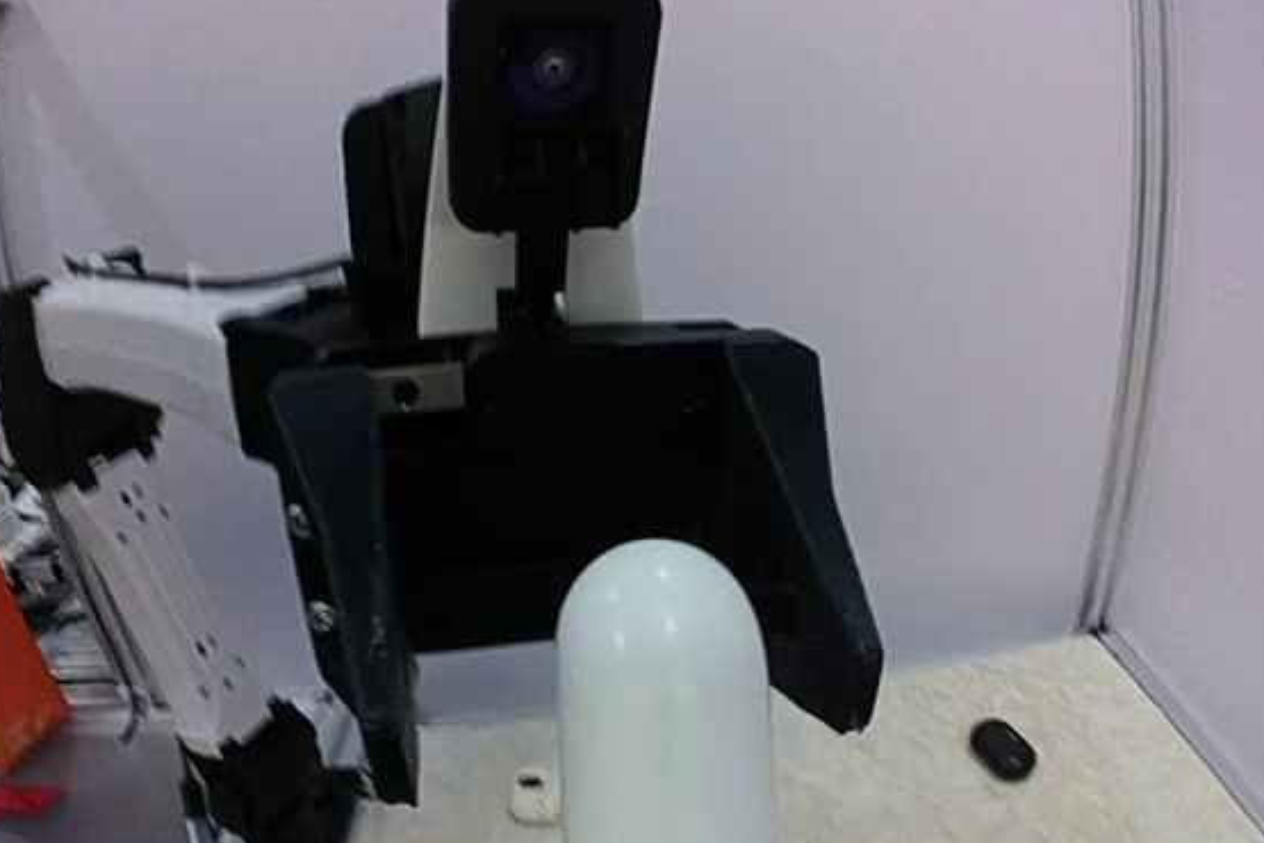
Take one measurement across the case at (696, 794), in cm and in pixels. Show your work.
Actual size: about 2.3 cm
Endpoints: (562, 799), (774, 792)
Size in the image = sqrt((774 - 562)^2 + (799 - 792)^2) = 212 px
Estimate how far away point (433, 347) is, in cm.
16.1
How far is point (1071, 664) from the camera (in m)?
0.671
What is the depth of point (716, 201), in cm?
56.0
